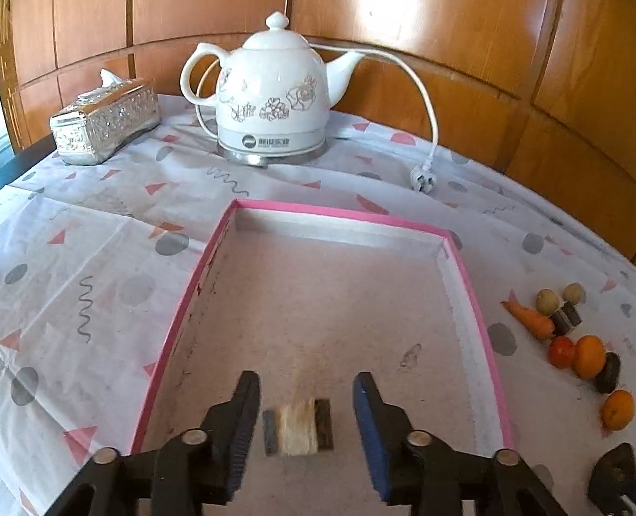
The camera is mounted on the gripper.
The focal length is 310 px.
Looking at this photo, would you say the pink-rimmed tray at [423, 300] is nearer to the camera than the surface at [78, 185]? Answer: yes
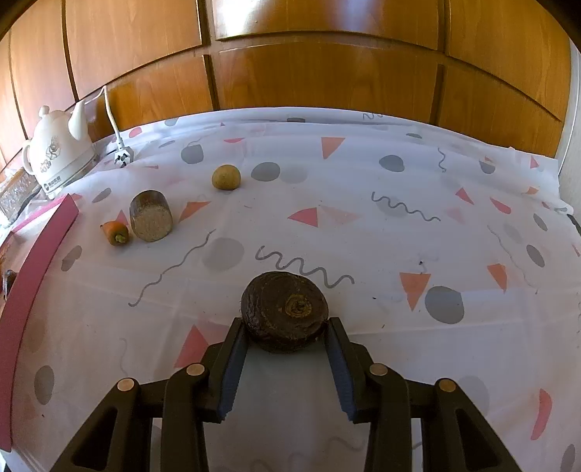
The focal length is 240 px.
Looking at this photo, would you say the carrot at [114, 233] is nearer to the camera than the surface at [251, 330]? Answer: no
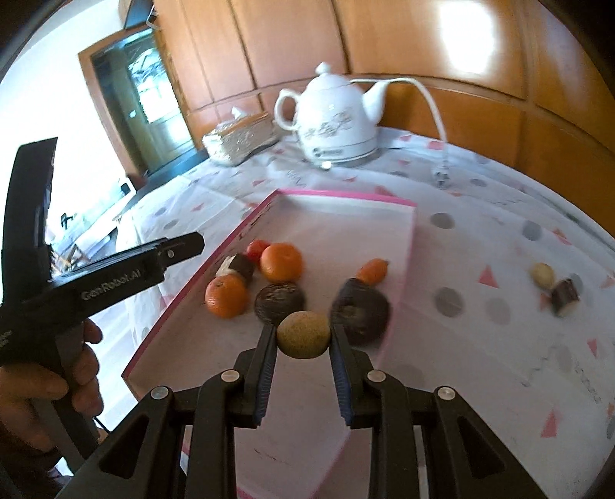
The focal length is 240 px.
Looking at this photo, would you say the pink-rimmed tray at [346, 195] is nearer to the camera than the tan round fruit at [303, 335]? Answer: no
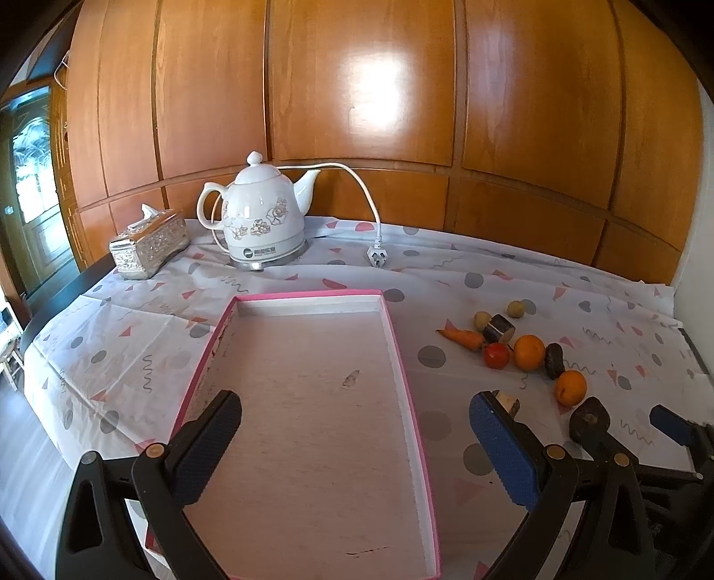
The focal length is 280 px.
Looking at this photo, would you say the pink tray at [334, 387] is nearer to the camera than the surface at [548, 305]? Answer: yes
